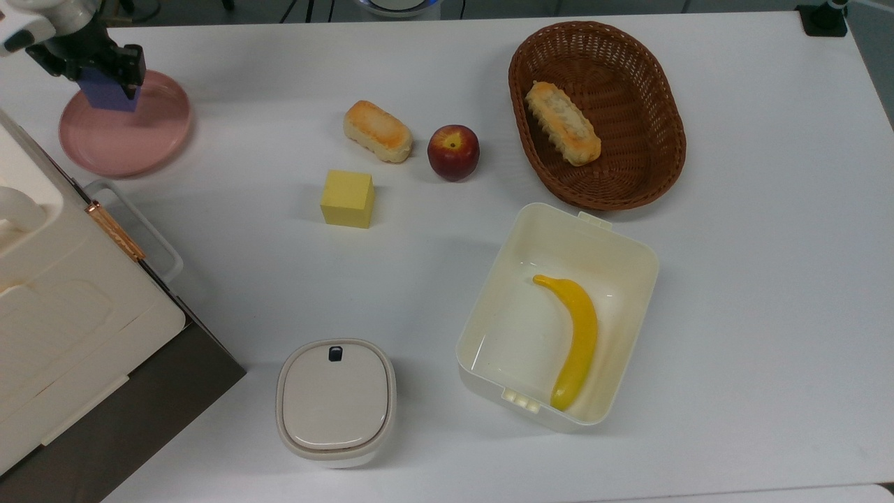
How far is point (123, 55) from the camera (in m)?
0.812
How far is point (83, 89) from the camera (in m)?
0.879
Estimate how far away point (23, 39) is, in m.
0.697
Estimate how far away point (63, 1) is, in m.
0.683
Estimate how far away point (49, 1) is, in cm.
67.2
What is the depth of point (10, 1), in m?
0.669
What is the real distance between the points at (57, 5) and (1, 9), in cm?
6.3
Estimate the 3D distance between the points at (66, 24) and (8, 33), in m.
0.058
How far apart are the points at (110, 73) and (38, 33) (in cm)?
12.7
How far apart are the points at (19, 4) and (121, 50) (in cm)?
14.4
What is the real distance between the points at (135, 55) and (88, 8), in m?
0.095
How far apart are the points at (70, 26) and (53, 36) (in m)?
0.036
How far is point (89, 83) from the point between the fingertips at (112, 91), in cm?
2.9
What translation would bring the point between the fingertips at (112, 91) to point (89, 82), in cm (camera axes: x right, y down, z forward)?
-2.6, -0.9, -1.0
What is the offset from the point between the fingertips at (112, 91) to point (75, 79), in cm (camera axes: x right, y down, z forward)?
-2.7, -0.4, -4.5
